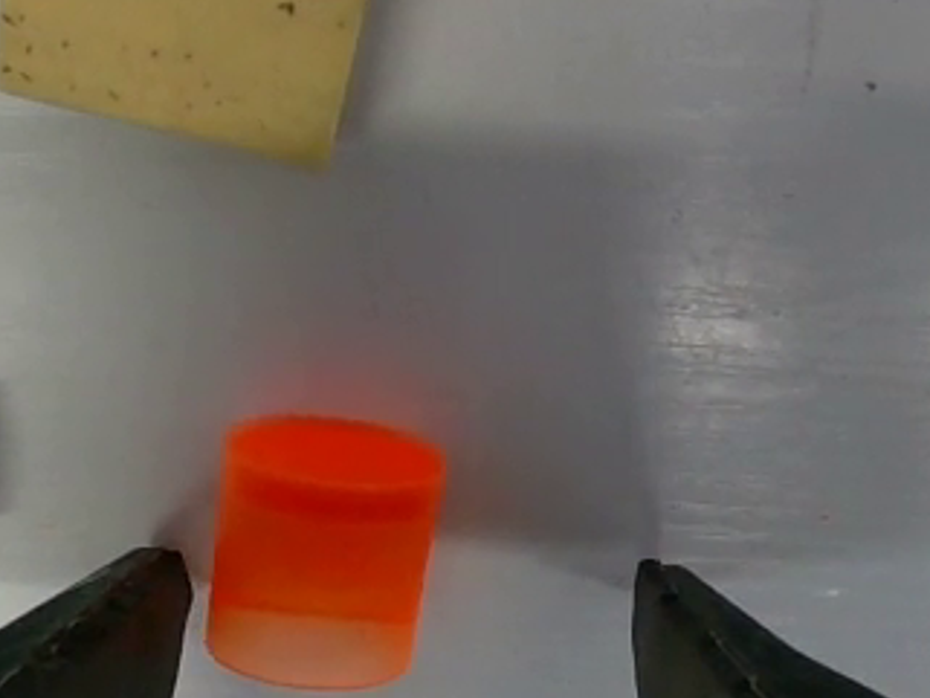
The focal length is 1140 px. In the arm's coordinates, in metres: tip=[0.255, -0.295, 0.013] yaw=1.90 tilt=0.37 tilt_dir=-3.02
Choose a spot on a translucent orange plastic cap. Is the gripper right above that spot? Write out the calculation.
Translucent orange plastic cap: pixel (325, 499)
Where the gripper would land: (400, 580)
Error right in the image ≈ -0.009 m
Error up in the image ≈ 0.018 m
Image right, in the arm's axes = (cos(yaw), sin(yaw)) = (cos(1.90), sin(1.90)) = (-0.323, 0.946)
Image up, in the arm's axes = (-sin(yaw), cos(yaw)) = (-0.946, -0.323)
Move = error right * image right + error up * image up = -0.009 * (-0.323, 0.946) + 0.018 * (-0.946, -0.323) = (-0.014, -0.014) m
Target = tip + move = (0.255, -0.295) + (-0.014, -0.014) = (0.241, -0.309) m
Distance to move = sqrt((-0.014)^2 + (-0.014)^2) = 0.01980 m
Lined up (within 0.02 m)? 0.01980 < 0.02, so yes
